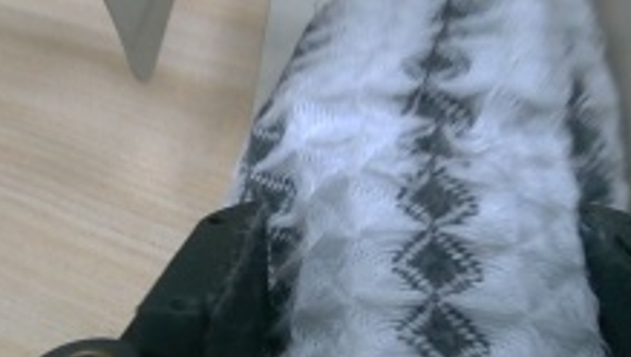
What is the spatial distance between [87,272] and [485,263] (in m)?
0.092

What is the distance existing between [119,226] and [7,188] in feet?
0.104

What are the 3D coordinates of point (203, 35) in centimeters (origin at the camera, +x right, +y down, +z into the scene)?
(-3.1, -4.0, 18.3)

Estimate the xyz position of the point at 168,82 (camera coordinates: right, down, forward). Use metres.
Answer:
(-0.039, -0.026, 0.173)

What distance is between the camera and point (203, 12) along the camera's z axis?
0.618 feet

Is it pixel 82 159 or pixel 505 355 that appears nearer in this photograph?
pixel 505 355

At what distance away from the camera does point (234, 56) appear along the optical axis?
177mm

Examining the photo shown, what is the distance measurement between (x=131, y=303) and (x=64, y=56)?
8.3 cm

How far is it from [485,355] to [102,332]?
0.086 m

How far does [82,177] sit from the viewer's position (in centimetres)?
15.6

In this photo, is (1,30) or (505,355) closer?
(505,355)

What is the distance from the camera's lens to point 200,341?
6.9cm

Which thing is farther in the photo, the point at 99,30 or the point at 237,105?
the point at 99,30

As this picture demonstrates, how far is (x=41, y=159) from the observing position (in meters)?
0.161

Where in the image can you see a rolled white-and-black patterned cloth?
(445,220)

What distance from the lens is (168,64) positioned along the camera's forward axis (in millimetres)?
177

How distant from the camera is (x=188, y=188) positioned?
5.97 inches

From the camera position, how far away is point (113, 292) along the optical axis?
137 mm
